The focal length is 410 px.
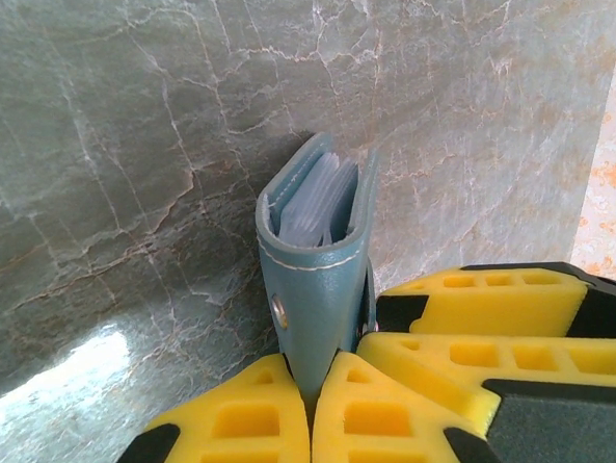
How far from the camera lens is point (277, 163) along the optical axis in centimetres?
12.7

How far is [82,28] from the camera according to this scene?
3.17 inches

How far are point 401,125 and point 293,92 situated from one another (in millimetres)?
65

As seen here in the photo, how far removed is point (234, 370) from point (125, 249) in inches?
2.29

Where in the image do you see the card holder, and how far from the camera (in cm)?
[315, 289], 7.3 cm

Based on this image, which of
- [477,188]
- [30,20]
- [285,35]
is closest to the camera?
[30,20]

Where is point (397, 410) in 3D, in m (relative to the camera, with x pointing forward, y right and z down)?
(0.069, 0.015, 0.030)

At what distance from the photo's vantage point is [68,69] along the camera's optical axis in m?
0.080

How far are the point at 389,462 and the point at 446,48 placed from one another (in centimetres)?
18.0

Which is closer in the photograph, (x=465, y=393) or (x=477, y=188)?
(x=465, y=393)

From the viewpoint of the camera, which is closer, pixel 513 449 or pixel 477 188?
pixel 513 449

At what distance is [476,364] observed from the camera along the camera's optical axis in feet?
0.319

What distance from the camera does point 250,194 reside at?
0.121m

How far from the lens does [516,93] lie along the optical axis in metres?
0.264

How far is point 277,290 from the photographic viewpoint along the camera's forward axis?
0.251ft

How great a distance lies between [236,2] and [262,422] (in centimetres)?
9.8

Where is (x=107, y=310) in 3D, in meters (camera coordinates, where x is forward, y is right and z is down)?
(0.097, -0.048, 0.019)

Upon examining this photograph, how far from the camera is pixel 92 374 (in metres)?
0.098
